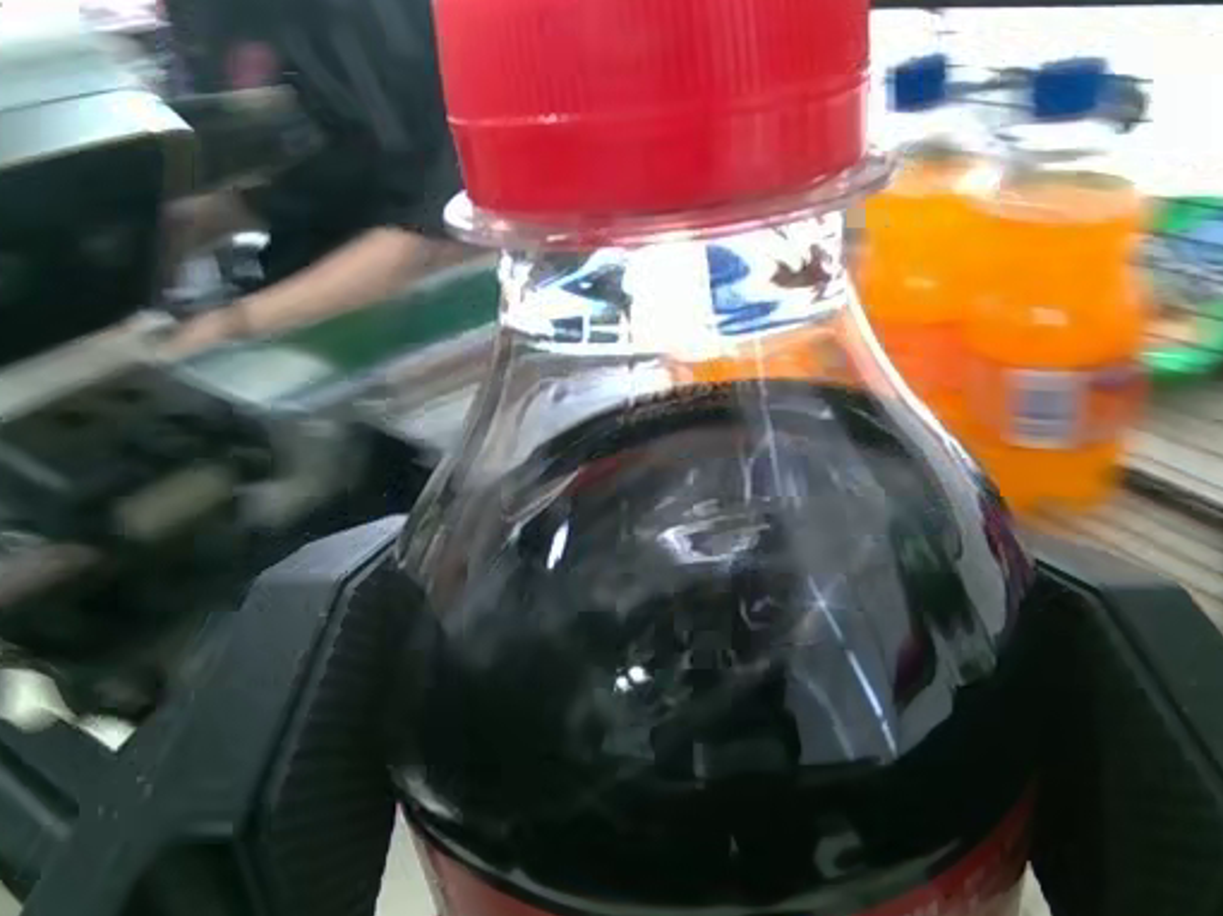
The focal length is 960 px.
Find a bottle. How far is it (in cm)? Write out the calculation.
Location: (1056, 315)
Edge pixels: (974, 287), (1137, 287)
Size in pixels = 1137 - 974 = 163 px
Physical size ≈ 5.5 cm
Distance from the camera = focal length · physical size / size in pixels = 960 · 5.5 / 163 = 32.4 cm
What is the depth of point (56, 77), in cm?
13.4
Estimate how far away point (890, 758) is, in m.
0.066
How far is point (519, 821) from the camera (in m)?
0.069
